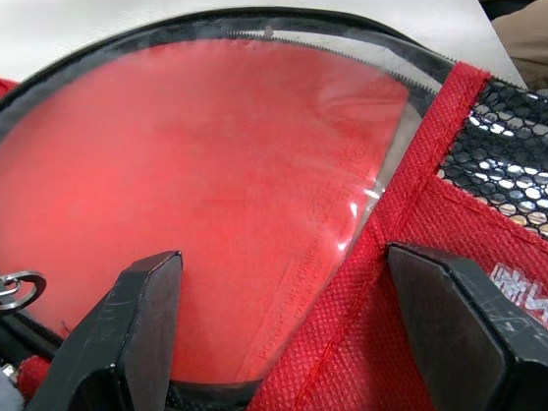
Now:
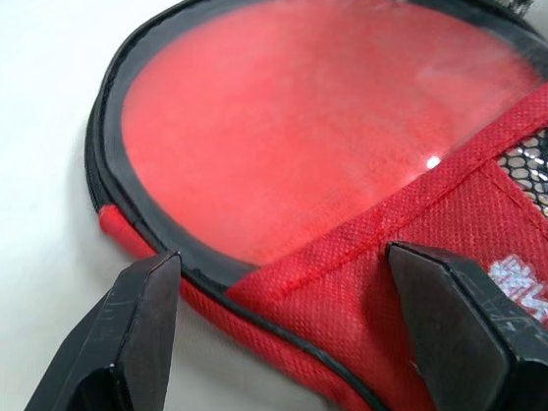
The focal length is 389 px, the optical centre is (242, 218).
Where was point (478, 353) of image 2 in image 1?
on the gripper
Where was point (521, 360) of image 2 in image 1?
on the gripper
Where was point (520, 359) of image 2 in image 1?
on the gripper
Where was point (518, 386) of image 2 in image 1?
on the gripper
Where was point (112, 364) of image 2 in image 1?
on the gripper
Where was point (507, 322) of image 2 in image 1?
on the gripper
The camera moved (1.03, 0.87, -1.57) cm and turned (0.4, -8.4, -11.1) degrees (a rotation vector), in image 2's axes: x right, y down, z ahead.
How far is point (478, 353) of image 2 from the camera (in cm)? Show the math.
Same point in image 1: it moves with the camera, so can't triangulate
Depth ~ 6.6 cm
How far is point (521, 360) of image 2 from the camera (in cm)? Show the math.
Same point in image 1: it moves with the camera, so can't triangulate
Depth ~ 5.9 cm
